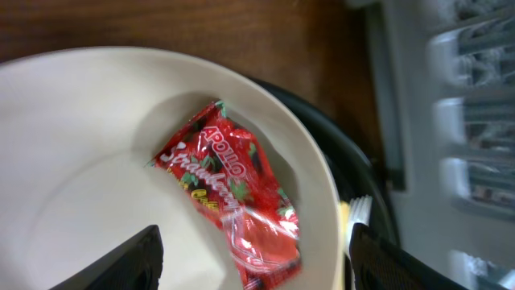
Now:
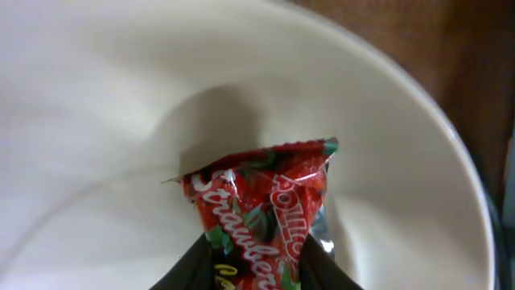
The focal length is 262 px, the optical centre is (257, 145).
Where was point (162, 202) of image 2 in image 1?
[144, 179]
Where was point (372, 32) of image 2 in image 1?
[258, 55]
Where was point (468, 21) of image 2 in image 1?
[324, 36]
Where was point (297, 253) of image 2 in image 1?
on the gripper
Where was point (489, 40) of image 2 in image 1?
[342, 45]
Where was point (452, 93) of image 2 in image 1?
[326, 82]
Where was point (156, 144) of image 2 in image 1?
[134, 144]
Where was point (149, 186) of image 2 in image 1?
[134, 170]
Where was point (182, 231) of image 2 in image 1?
[159, 196]
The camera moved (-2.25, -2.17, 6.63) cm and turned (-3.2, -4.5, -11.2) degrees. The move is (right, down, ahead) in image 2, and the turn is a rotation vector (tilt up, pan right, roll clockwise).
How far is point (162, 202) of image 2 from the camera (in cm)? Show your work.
Match in image 1: (144, 179)
Lens distortion: small
With the camera's turn undone = (144, 179) rotated by (3.2, 4.5, 11.2) degrees = (165, 144)
Disparity in y = 144 - 202 = -58 px
Pixels from centre = 144 - 145 = -1 px
Depth = (focal length * move down - pixels from centre * move ahead) / disparity = (262 * (-2.17) - (-1) * 6.63) / (-58) = (-568.54 - (-6.63)) / (-58) = -561.91 / (-58) = 9.7 cm
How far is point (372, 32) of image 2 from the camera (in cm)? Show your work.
Match in image 1: (258, 55)
Lens distortion: small
With the camera's turn undone = (258, 55) rotated by (3.2, 4.5, 11.2) degrees = (298, 42)
Disparity in x = 298 - 372 = -74 px
Pixels from centre = 298 - 257 = 41 px
Depth = (focal length * move right - pixels from centre * move ahead) / disparity = (262 * (-2.25) - 41 * 6.63) / (-74) = (-589.5 - 271.83) / (-74) = -861.33 / (-74) = 11.6 cm
